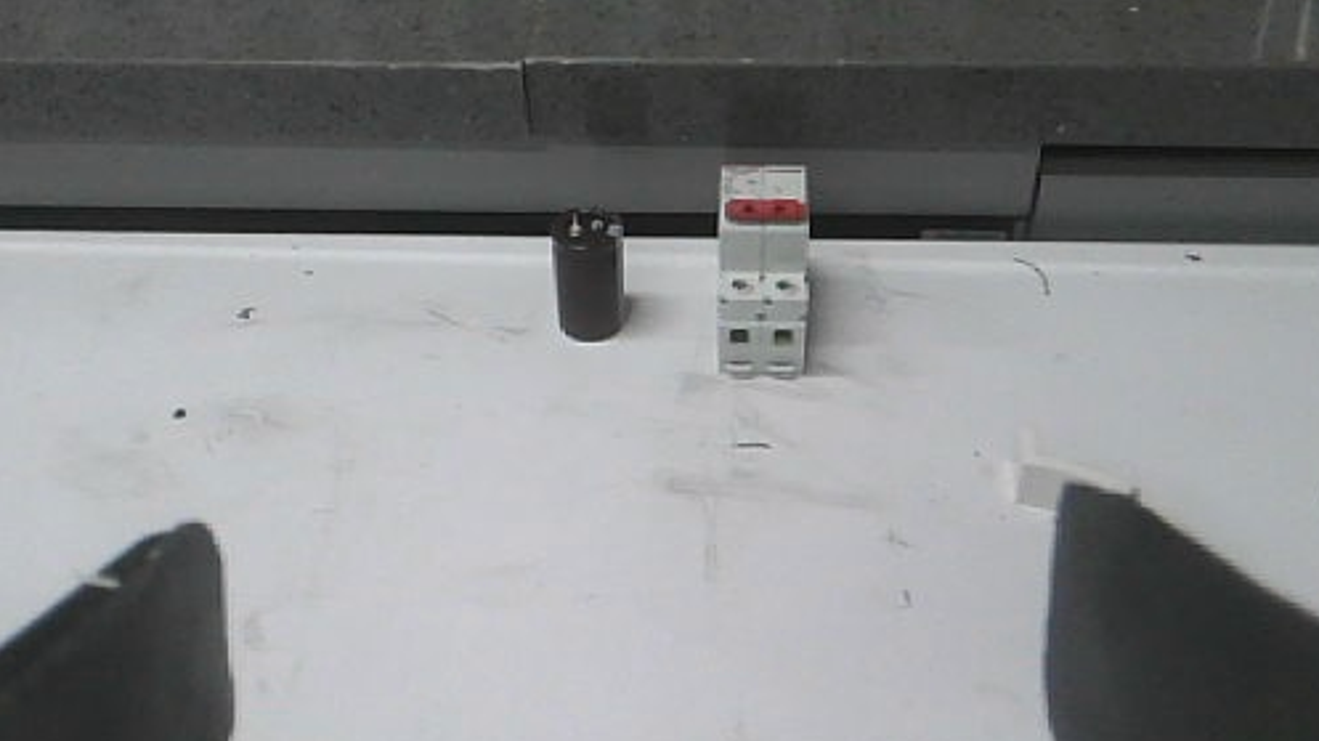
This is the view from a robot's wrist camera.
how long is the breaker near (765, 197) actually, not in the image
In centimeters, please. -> Approximately 8.6 cm
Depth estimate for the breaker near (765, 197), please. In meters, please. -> Approximately 0.528 m
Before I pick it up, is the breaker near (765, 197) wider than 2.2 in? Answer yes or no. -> No
